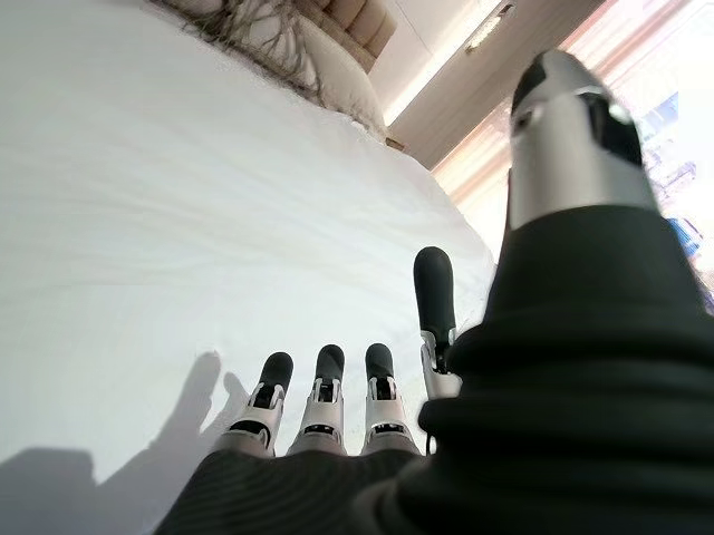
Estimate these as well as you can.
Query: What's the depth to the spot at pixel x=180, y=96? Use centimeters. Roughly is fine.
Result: 41 centimeters or so.
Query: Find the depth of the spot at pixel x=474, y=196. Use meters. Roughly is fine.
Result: I'd estimate 2.83 meters.
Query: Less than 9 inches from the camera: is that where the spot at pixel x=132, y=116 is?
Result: no
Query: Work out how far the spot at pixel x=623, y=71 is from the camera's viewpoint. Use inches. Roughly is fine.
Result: That's 85 inches.
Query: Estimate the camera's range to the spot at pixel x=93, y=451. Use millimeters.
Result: 176 millimeters from the camera.
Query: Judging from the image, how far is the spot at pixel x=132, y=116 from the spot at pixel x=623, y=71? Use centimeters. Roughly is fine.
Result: roughly 285 centimeters
